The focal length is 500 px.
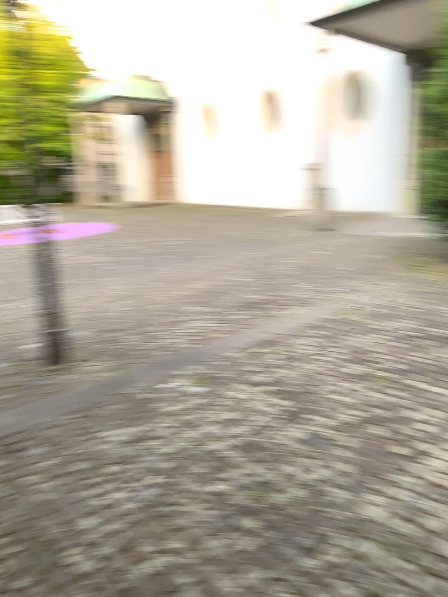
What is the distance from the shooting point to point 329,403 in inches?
126

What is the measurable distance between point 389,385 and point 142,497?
6.15 ft

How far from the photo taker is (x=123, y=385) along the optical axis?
12.3 ft

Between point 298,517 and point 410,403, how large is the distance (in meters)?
1.32

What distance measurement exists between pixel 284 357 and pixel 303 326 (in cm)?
79

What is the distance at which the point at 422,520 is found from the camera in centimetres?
210

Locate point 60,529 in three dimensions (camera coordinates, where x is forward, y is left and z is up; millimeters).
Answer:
(2191, 724, -1026)

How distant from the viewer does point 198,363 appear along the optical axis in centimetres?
407

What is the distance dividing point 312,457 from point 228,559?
824mm

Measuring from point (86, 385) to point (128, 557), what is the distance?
1.96 metres

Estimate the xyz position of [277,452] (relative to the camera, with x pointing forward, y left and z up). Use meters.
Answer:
(2.67, -0.28, -0.84)

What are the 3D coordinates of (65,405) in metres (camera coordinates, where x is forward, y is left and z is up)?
(3.42, 1.10, -0.75)

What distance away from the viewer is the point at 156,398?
11.3 feet

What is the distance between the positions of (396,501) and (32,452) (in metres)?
1.99

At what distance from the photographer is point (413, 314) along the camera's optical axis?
4.88m

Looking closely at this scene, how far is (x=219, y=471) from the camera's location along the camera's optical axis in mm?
2541

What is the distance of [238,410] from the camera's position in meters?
3.19

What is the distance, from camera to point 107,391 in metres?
3.61
